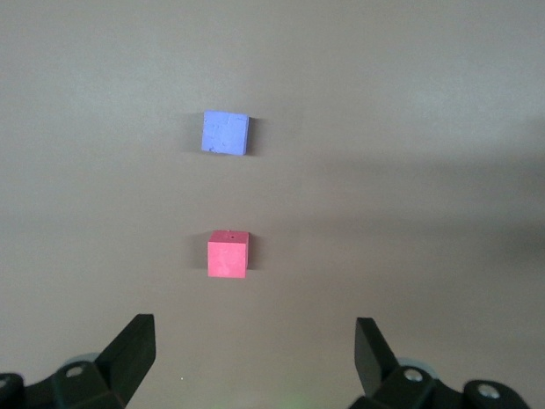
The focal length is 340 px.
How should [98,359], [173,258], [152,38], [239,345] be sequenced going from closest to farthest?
[98,359], [152,38], [173,258], [239,345]

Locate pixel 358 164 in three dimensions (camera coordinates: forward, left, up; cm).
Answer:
(56.4, -14.2, 6.7)

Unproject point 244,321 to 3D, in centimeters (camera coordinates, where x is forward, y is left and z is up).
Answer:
(62.8, 5.1, -21.6)

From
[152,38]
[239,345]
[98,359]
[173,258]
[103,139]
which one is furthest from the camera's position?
[239,345]

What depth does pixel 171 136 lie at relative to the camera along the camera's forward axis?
21.77 inches

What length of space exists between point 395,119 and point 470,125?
0.415 feet

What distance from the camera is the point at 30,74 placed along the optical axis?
531mm

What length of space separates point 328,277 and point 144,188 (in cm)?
35.3

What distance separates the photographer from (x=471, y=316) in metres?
0.628

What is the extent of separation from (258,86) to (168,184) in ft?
0.713

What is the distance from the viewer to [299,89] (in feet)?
1.763

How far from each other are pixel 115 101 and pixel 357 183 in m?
0.412

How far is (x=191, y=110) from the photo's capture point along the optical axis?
54.4cm

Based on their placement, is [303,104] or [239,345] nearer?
[303,104]

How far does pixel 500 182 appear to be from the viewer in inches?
22.53

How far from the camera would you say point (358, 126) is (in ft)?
1.807

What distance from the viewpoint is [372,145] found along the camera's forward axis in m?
0.558

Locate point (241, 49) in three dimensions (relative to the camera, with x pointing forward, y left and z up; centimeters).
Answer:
(52.4, 4.8, 23.8)

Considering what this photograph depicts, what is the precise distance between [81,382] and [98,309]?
60.0 cm

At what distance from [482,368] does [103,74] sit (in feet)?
2.831

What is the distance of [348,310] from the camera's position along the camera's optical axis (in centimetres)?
62.4

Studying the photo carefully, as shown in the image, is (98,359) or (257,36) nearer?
(98,359)

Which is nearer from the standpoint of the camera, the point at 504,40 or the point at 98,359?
the point at 98,359
